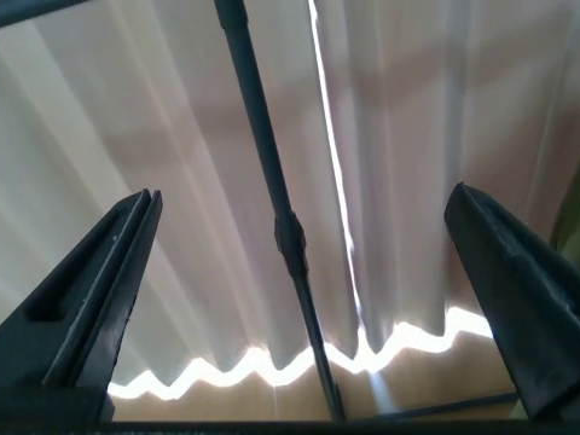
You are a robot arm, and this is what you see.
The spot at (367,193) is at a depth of 818 mm.
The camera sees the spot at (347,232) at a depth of 872 mm.
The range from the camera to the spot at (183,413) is 1187 mm.
